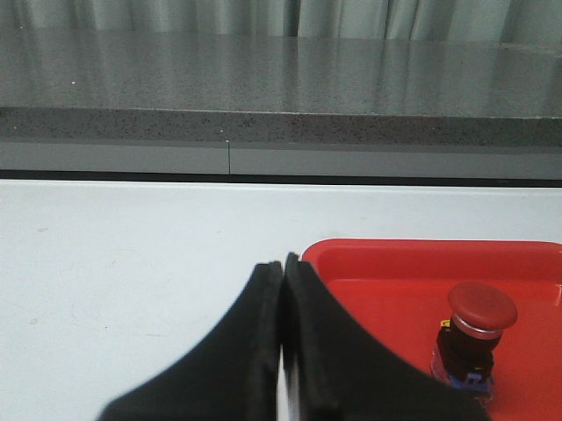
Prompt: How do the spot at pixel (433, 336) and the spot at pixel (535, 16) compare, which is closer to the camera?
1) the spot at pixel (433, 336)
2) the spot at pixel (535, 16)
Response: 1) the spot at pixel (433, 336)

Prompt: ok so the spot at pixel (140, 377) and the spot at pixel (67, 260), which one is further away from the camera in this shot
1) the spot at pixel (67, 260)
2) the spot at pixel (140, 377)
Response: 1) the spot at pixel (67, 260)

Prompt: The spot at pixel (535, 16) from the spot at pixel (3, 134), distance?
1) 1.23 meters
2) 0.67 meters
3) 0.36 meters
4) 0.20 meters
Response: 1) 1.23 meters

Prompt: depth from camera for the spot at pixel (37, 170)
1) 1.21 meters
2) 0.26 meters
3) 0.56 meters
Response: 3) 0.56 meters

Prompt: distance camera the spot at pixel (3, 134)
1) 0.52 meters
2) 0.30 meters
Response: 1) 0.52 meters

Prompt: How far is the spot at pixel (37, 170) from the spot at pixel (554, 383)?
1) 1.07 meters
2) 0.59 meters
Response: 2) 0.59 meters

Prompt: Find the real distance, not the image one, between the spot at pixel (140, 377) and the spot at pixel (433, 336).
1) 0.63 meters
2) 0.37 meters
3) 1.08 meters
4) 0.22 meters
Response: 4) 0.22 meters

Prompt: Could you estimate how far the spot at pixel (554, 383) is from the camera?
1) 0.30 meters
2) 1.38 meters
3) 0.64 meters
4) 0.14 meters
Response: 1) 0.30 meters

